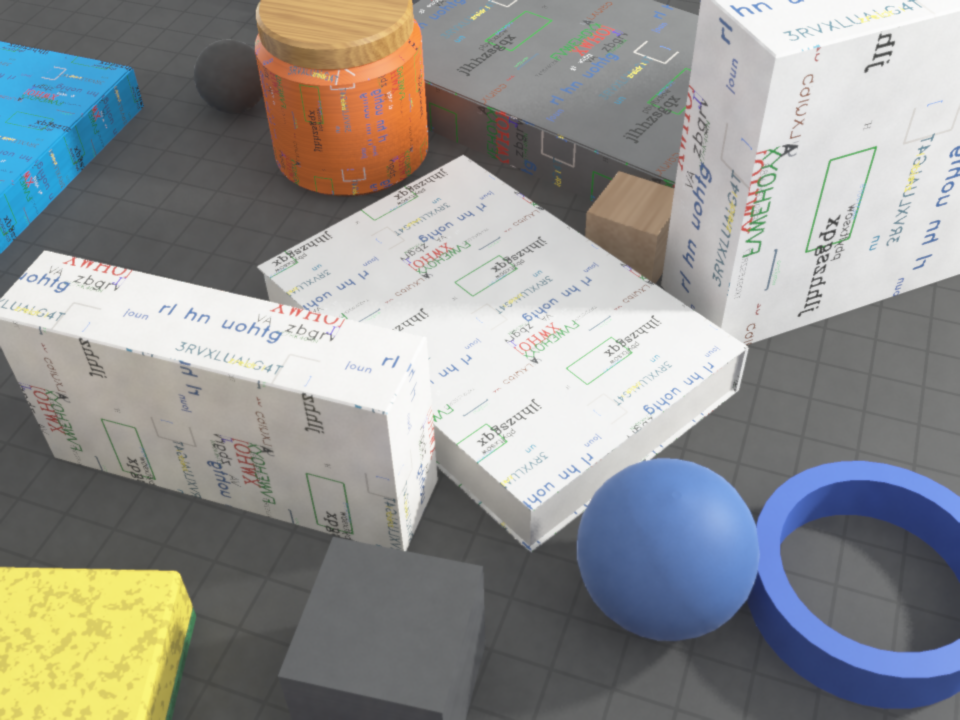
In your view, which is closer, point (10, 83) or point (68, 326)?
point (68, 326)

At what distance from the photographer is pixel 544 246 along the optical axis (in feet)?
1.74

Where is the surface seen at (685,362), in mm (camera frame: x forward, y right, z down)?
(476, 89, 1)

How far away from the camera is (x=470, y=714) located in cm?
39.8

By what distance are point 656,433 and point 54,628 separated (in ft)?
0.82

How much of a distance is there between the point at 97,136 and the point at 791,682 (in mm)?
478

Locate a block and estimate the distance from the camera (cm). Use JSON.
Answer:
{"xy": [386, 637], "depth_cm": 36.0}

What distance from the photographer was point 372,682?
1.144ft

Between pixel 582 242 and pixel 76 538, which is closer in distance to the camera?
pixel 76 538

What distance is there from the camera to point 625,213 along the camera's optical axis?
1.750 feet

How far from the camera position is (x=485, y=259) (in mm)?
524

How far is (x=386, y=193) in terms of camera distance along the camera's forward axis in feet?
1.99

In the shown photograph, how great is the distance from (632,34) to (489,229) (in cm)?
19.4

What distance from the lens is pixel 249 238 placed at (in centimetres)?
58.3

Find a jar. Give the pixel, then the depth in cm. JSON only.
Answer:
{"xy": [343, 92], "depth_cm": 55.1}

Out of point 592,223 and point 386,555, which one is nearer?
point 386,555

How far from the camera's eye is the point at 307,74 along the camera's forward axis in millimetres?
548

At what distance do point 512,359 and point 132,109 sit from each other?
0.33 m

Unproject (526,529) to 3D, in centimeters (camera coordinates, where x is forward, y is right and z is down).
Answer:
(44.0, 1.9, 6.8)
